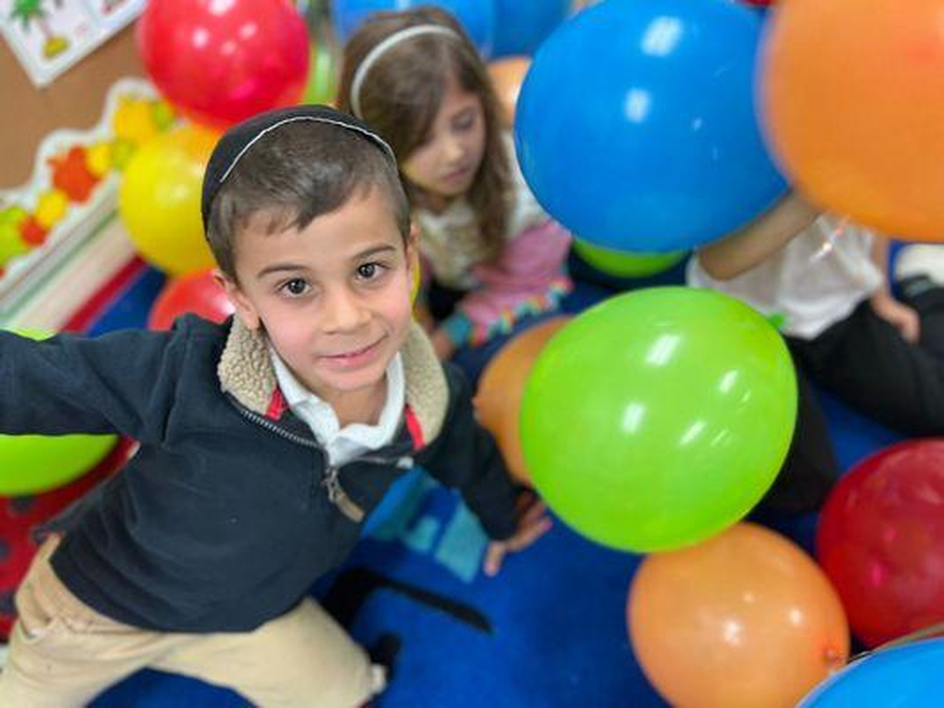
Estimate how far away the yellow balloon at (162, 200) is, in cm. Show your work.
Opposite edges: (182, 124), (174, 275)
True span: about 29.4 cm
Apparent span = sqrt((182 - 174)^2 + (275 - 124)^2) = 151 px
Focal length: about 770 px
Depth = focal length * true span / apparent span = 770 * 29.4 / 151 = 149.9 cm
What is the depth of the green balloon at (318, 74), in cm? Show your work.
Opposite edges: (324, 46), (313, 103)
True span: about 12.8 cm
Apparent span = sqrt((324 - 313)^2 + (103 - 46)^2) = 58 px
Depth = focal length * true span / apparent span = 770 * 12.8 / 58 = 169.9 cm
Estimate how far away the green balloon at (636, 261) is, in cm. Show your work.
Opposite edges: (572, 244), (684, 258)
True span: about 23.3 cm
Apparent span = sqrt((684 - 572)^2 + (258 - 244)^2) = 113 px
Depth = focal length * true span / apparent span = 770 * 23.3 / 113 = 158.8 cm
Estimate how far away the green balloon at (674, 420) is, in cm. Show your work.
Opposite edges: (518, 420), (796, 420)
True span: about 29.5 cm
Apparent span = 796 - 518 = 278 px
Depth = focal length * true span / apparent span = 770 * 29.5 / 278 = 81.7 cm
